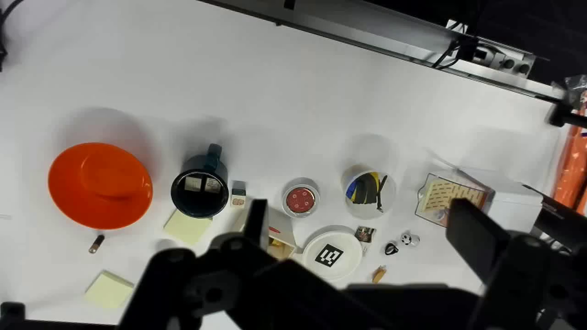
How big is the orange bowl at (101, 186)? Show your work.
True size: about 16.0 cm
Endpoints: (81, 224), (119, 148)
Apparent size = sqrt((119 - 81)^2 + (224 - 148)^2) = 85 px
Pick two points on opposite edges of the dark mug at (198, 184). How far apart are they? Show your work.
True size: about 12.4 cm
Endpoints: (197, 155), (201, 217)
Apparent size = sqrt((201 - 197)^2 + (217 - 155)^2) = 62 px
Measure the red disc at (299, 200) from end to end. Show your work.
True size: about 6.3 cm
Endpoints: (286, 200), (314, 200)
Apparent size = 314 - 286 = 28 px
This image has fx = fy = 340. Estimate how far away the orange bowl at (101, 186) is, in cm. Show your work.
Depth = focal length * true size / apparent size = 340 * 16.0 / 85 = 64.0 cm
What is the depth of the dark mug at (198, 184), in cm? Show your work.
Depth = focal length * true size / apparent size = 340 * 12.4 / 62 = 68.0 cm
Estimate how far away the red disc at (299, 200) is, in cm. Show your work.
Depth = focal length * true size / apparent size = 340 * 6.3 / 28 = 76.5 cm
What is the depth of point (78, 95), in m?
0.619
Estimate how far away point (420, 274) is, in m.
0.912
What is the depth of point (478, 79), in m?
0.730
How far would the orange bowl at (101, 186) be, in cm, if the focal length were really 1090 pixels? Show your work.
Depth = focal length * true size / apparent size = 1090 * 16.0 / 85 = 205.2 cm
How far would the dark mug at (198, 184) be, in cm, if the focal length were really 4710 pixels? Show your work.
Depth = focal length * true size / apparent size = 4710 * 12.4 / 62 = 942.0 cm
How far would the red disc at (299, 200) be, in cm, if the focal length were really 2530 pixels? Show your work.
Depth = focal length * true size / apparent size = 2530 * 6.3 / 28 = 569.2 cm
